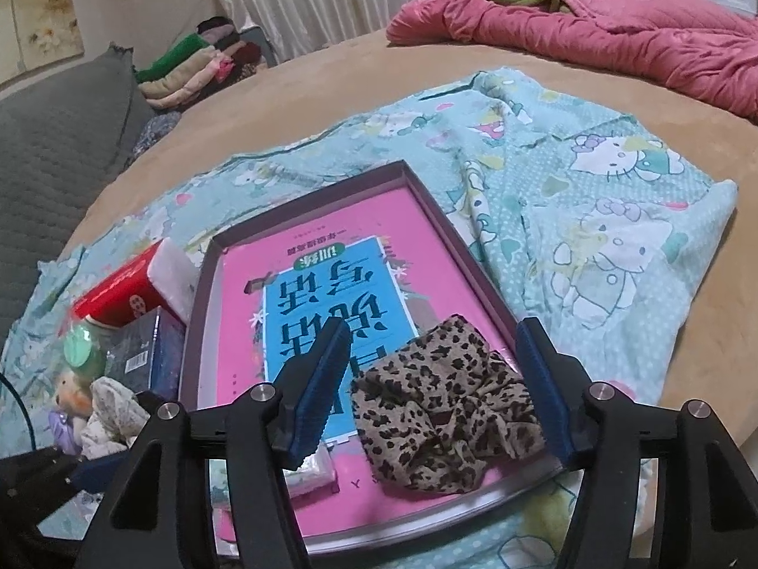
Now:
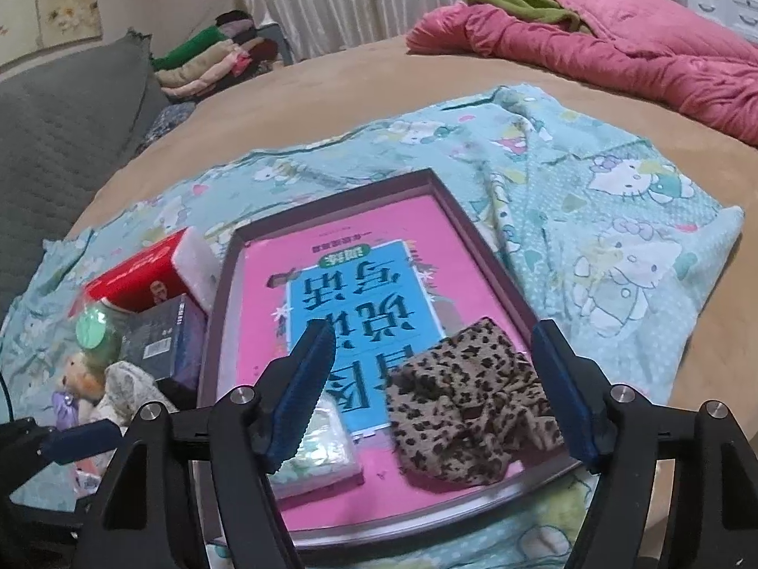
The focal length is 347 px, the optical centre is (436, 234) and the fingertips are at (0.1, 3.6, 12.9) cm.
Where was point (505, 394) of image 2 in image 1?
[476, 398]
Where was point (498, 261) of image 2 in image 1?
[472, 253]
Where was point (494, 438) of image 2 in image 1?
[465, 446]
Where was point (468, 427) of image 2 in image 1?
[437, 434]
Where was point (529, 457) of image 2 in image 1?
[505, 464]
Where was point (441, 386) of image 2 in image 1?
[407, 391]
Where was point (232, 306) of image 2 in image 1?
[211, 314]
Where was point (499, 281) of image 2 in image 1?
[473, 275]
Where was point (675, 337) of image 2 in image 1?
[666, 326]
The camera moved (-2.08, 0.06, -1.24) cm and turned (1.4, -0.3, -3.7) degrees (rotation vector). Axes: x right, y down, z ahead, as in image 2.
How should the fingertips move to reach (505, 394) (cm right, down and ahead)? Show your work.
Same point in image 1: (476, 398)
Lens distortion: too large to triangulate
Depth by eye ≈ 15.7 cm
Right of the camera ≈ 3.5 cm
Down from the camera ≈ 8.0 cm
From the fingertips = (right, down, depth) − fingertips = (3.5, 8.0, 15.7) − (0.1, 3.6, 12.9) = (3.4, 4.4, 2.8) cm
Between the fingers? no
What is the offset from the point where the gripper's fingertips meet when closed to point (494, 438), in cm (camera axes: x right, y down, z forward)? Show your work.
Same point in image 1: (465, 446)
Lens distortion: too large to triangulate
Depth by eye ≈ 14.4 cm
Right of the camera ≈ 2.8 cm
Down from the camera ≈ 9.8 cm
From the fingertips = (right, down, depth) − fingertips = (2.8, 9.8, 14.4) − (0.1, 3.6, 12.9) = (2.7, 6.2, 1.5) cm
Between the fingers? no
